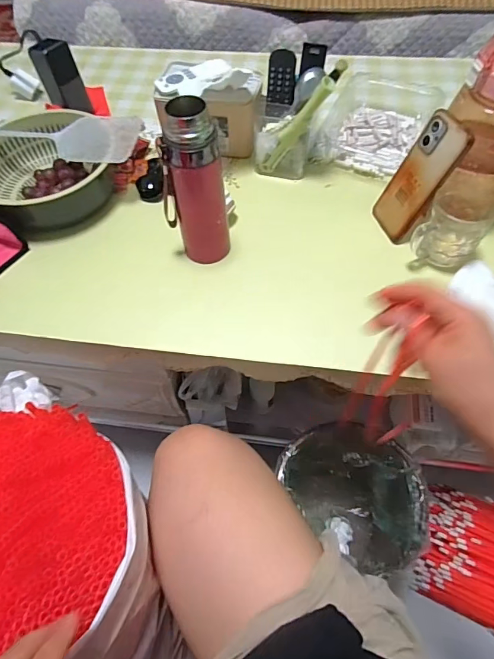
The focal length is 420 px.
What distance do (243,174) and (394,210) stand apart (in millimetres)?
261

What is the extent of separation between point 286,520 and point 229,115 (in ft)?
1.98

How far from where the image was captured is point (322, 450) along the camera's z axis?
0.74m

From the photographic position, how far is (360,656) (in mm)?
399

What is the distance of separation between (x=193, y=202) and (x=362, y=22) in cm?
112.6

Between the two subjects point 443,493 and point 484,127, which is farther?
point 443,493

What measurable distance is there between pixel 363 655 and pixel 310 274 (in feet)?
1.47

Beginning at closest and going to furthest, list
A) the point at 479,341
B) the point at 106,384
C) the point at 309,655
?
1. the point at 479,341
2. the point at 309,655
3. the point at 106,384

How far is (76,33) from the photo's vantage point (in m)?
1.35

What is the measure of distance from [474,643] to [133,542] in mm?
817

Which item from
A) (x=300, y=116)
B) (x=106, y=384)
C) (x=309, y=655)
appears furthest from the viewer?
(x=106, y=384)

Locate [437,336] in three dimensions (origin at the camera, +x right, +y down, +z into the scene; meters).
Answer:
(0.146, 0.005, 0.321)

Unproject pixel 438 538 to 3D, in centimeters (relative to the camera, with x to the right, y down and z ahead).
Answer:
(37.0, 40.4, 81.9)

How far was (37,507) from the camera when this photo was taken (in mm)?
417

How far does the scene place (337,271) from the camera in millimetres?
618

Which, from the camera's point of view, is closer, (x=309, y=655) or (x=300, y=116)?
(x=309, y=655)

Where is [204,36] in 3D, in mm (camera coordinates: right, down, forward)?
(-133, -923, 1296)

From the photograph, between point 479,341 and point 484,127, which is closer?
point 479,341

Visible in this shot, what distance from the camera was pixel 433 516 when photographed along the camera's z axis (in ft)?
2.77

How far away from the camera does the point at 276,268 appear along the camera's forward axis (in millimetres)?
633

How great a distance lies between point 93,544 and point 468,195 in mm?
616

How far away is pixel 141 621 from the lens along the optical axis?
0.47 meters

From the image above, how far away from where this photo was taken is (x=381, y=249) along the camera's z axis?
61.5 centimetres
